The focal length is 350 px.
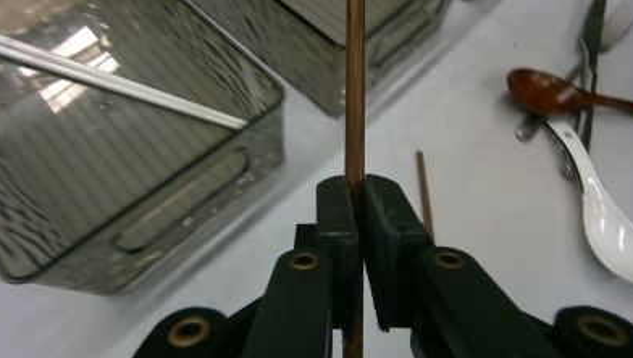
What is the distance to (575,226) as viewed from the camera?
250 mm

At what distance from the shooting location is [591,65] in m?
0.30

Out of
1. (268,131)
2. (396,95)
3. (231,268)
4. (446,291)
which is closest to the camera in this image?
(446,291)

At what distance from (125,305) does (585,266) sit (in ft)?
1.01

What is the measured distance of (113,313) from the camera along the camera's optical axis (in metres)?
0.22

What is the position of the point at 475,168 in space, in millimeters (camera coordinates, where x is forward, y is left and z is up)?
(265, -122, 8)

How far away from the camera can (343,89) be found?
240mm

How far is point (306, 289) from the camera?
0.204 ft

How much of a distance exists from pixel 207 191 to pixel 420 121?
17.3 cm

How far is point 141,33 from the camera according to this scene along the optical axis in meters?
0.30

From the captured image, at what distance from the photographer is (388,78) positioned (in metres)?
0.29

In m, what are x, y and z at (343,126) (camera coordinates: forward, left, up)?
(0.275, -0.021, 0.041)

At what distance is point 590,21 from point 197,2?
356 mm

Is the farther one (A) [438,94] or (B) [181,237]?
(A) [438,94]

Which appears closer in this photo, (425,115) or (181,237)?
(181,237)

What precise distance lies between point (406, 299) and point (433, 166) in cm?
20.5

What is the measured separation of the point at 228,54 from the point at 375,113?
0.12 metres

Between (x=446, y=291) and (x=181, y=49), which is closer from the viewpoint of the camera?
(x=446, y=291)

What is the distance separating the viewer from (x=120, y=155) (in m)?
0.26

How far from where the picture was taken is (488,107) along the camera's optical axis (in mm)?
287

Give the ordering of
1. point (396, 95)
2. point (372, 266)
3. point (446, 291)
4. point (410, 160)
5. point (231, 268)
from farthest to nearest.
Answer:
point (396, 95) → point (410, 160) → point (231, 268) → point (372, 266) → point (446, 291)

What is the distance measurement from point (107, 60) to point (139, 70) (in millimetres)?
29

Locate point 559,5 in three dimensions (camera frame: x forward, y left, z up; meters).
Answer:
(0.335, -0.239, 0.170)
